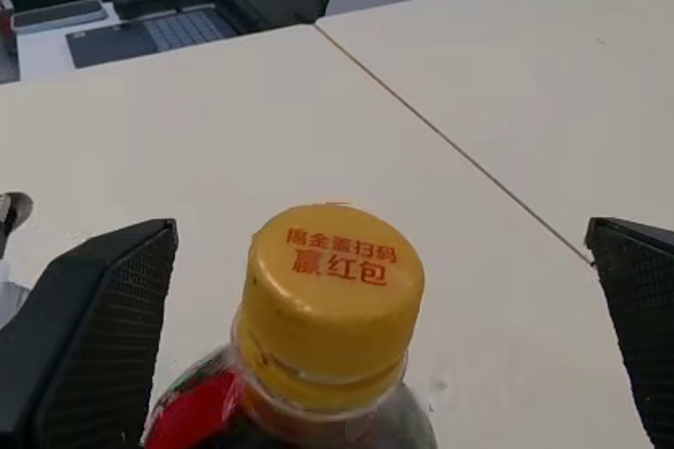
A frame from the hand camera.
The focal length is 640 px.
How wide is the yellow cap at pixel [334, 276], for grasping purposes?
~25 mm
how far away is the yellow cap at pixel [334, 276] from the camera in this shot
~89 mm
